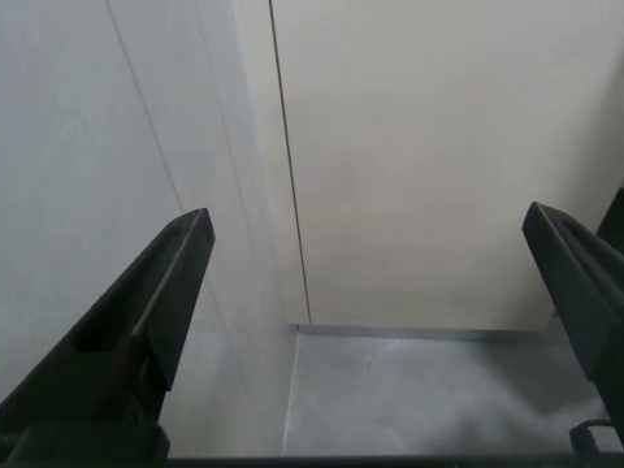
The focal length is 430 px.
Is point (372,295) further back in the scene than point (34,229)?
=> Yes
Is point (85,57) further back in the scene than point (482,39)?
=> No
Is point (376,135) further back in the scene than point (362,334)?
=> No
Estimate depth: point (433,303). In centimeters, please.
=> 65.5 centimetres
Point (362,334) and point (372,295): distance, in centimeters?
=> 18.7 centimetres
